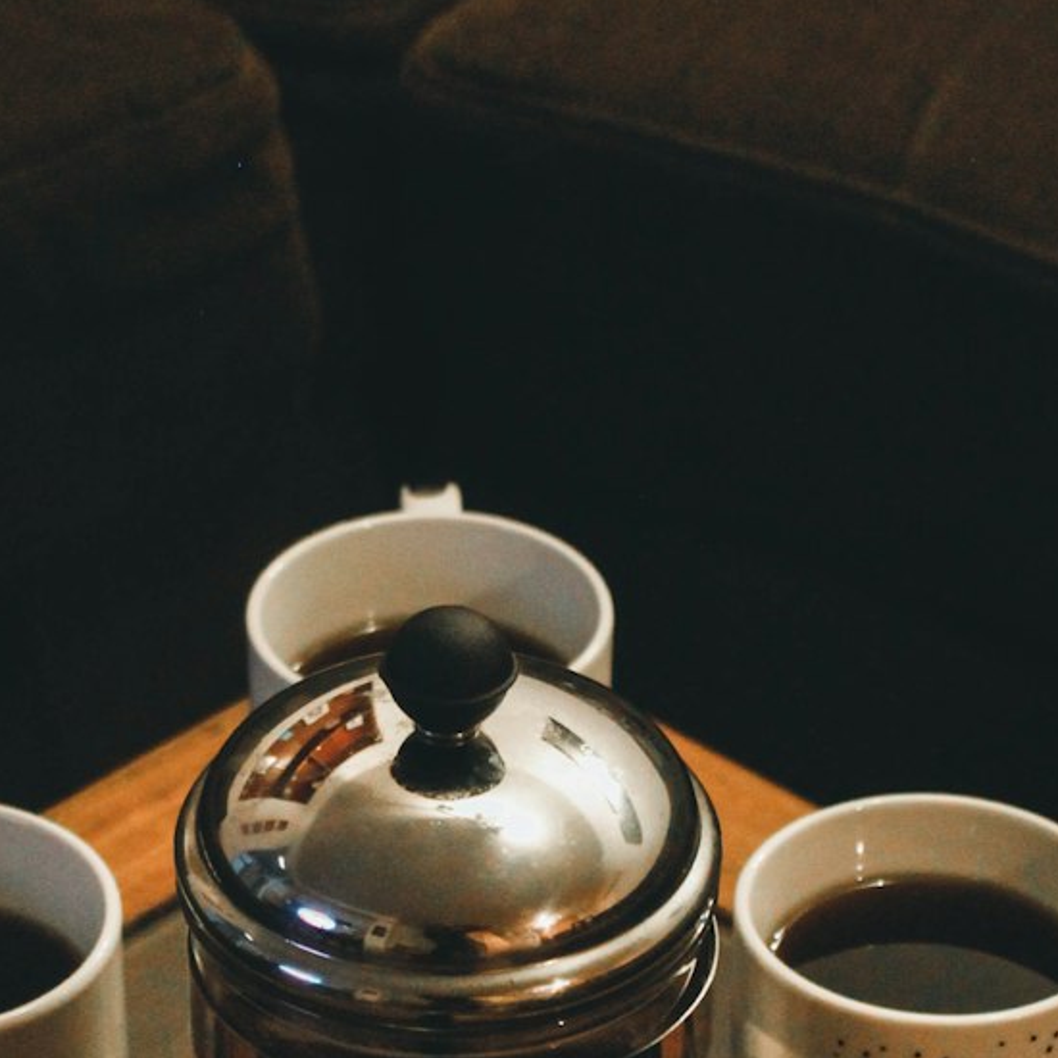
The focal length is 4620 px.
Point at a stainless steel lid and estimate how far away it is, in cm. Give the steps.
Location: (451, 841)
Edges: (179, 835), (716, 847)
Apparent span = √((716 - 179)² + (847 - 835)²) = 537 px
Real span ≈ 10.1 cm
Depth = focal length × real span / apparent span = 4620 × 10.1 / 537 = 86.9 cm
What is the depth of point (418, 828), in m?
0.870
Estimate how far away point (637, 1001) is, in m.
0.874
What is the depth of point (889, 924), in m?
1.015
